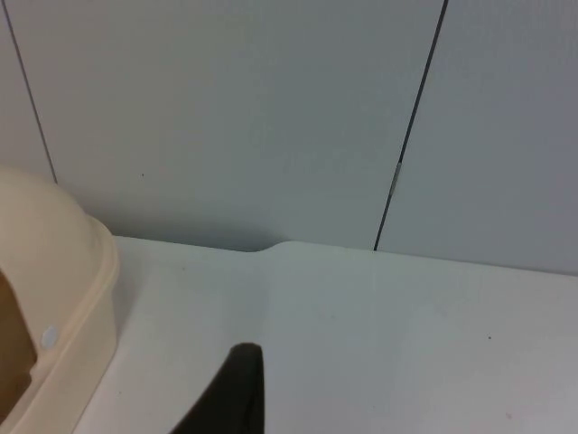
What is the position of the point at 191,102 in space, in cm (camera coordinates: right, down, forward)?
(-9.7, -13.2, 56.0)

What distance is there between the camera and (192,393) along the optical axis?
0.544 meters

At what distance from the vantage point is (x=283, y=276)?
0.661 metres

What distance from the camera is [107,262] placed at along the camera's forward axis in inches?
19.16

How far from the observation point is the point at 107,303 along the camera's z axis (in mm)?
496

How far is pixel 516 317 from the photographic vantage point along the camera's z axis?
2.111 ft

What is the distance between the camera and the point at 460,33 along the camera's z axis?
479 mm

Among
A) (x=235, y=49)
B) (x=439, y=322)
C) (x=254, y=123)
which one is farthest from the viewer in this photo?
(x=439, y=322)

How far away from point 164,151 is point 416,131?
0.272 meters

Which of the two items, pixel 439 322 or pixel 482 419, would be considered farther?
pixel 439 322

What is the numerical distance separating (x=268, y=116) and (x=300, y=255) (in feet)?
0.646

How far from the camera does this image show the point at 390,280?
2.199ft

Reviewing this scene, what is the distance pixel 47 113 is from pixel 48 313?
0.891ft

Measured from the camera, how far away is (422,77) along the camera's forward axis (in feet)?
1.681

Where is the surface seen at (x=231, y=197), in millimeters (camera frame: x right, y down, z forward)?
(-67, -42, 655)

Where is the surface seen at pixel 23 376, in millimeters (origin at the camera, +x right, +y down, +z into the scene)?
(-188, 102, 395)

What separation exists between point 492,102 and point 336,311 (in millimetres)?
275

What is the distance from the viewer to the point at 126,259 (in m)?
0.661

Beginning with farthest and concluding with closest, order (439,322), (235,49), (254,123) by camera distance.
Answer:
(439,322) > (254,123) > (235,49)

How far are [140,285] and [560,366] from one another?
472 millimetres

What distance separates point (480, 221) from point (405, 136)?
15.7cm

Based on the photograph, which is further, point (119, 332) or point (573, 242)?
point (573, 242)
